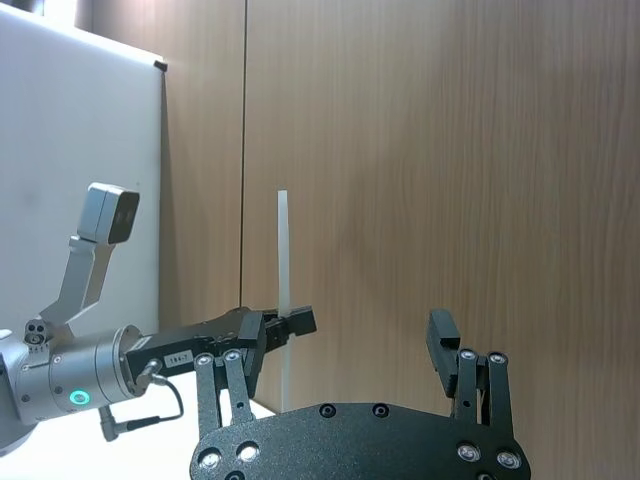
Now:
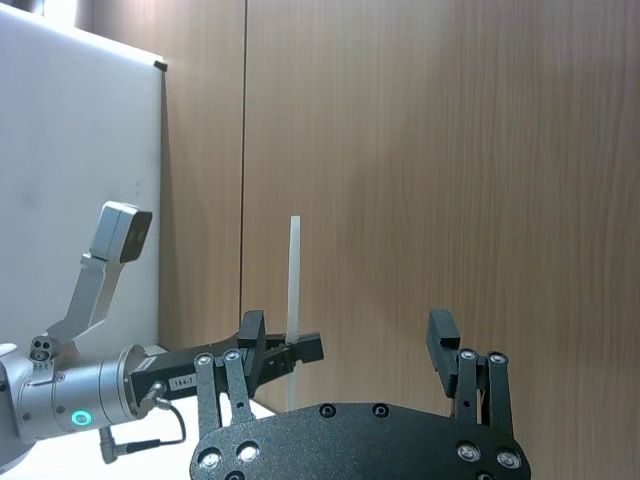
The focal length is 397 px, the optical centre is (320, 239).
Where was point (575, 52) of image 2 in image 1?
[575, 52]
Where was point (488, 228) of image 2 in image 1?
[488, 227]
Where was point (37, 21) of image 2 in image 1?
[37, 21]
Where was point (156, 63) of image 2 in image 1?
[156, 63]
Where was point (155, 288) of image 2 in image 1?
[155, 288]
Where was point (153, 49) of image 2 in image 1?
[153, 49]
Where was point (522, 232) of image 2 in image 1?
[522, 231]
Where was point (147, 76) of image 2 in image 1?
[147, 76]
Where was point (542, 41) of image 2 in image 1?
[542, 41]
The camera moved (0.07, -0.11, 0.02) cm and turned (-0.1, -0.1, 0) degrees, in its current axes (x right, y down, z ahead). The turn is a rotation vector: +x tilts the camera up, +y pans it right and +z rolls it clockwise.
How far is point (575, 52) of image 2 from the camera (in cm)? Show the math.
Match in image 1: (575, 52)
Lens distortion: small
With the camera's turn undone = (575, 52) rotated by (0.1, 0.1, 0) degrees = (576, 51)
Disparity in x = 576 − 575 = 1 px, too small to triangulate
Depth ≈ 35.1 cm
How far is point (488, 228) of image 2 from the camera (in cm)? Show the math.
Match in image 1: (488, 227)
Lens distortion: small
With the camera's turn undone = (488, 227) rotated by (0.1, 0.1, 0) degrees = (489, 226)
Disparity in y = 226 − 228 = -2 px, too small to triangulate
Depth ≈ 40.4 cm
